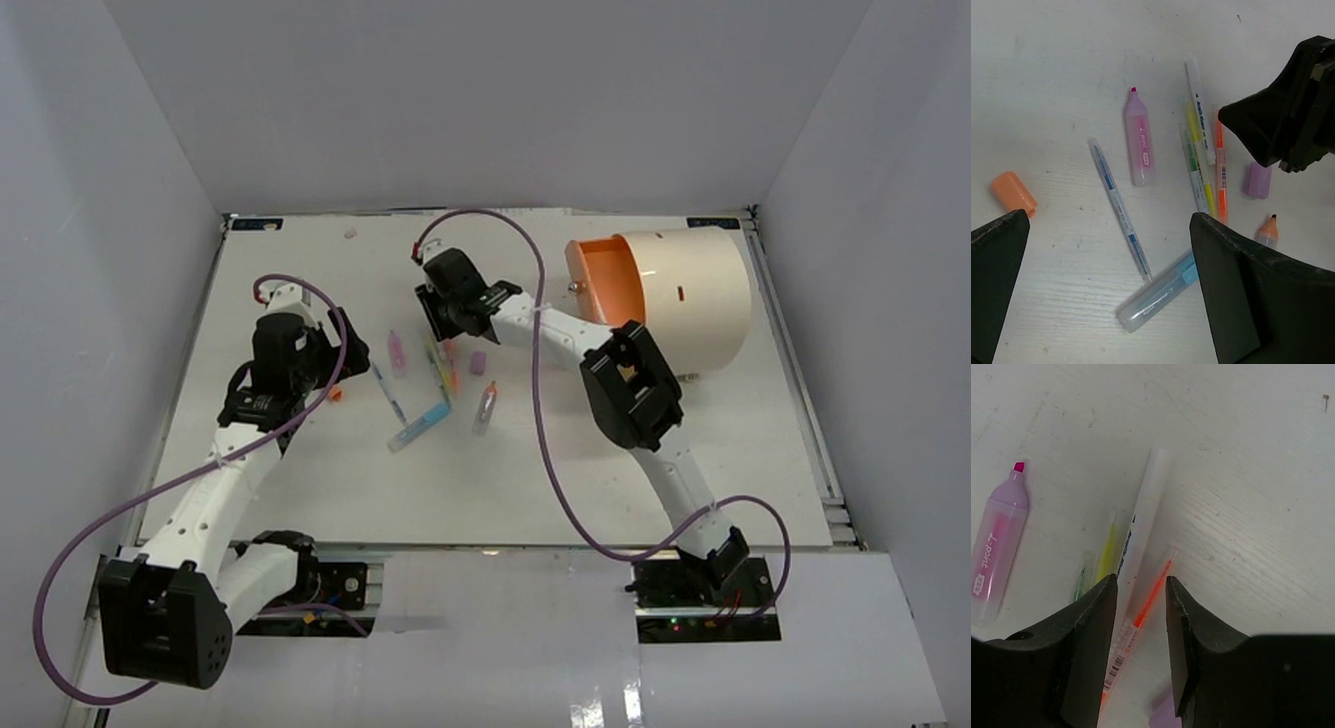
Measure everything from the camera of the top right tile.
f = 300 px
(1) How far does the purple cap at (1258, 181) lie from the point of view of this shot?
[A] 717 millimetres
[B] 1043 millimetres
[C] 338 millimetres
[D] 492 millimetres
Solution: [C] 338 millimetres
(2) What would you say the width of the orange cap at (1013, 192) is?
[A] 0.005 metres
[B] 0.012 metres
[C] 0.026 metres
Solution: [C] 0.026 metres
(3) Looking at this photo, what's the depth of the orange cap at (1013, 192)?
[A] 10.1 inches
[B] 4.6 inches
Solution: [A] 10.1 inches
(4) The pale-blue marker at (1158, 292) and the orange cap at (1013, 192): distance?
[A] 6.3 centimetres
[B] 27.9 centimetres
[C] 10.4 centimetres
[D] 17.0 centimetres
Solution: [D] 17.0 centimetres
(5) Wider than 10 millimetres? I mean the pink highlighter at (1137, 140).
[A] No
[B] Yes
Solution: [B] Yes
